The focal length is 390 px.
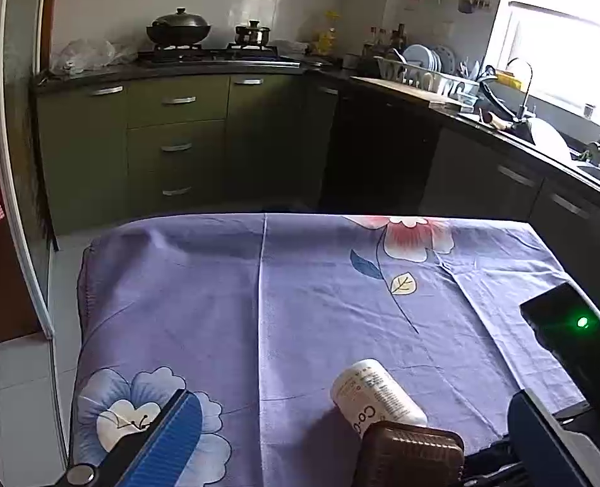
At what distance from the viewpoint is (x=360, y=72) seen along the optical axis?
1.902 metres

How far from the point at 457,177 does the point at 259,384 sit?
3.461 feet

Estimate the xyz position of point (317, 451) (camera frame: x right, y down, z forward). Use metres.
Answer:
(0.009, 0.149, 0.250)

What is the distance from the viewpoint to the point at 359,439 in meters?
0.262

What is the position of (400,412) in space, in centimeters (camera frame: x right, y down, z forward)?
(6.5, 11.2, 23.5)

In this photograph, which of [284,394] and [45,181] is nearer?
[284,394]

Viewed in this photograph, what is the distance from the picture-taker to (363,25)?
199.8cm

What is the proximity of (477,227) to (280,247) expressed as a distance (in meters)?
0.310

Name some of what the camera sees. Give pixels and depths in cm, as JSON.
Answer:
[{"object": "white bottle", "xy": [378, 397], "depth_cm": 24.6}, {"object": "purple flowered tablecloth", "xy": [294, 317], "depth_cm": 37.3}, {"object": "brown ribbed plastic tray", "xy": [408, 476], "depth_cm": 19.2}]

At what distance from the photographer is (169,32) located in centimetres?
155.1

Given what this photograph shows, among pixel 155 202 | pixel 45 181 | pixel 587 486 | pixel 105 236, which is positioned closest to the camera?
pixel 587 486

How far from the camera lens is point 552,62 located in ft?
4.260

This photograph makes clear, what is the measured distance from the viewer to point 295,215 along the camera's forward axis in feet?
1.663

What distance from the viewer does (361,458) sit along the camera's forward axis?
8.15 inches

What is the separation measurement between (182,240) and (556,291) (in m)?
0.387

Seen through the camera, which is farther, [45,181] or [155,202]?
[155,202]

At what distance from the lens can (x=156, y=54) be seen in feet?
5.379

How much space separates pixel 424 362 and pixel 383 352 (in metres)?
0.040
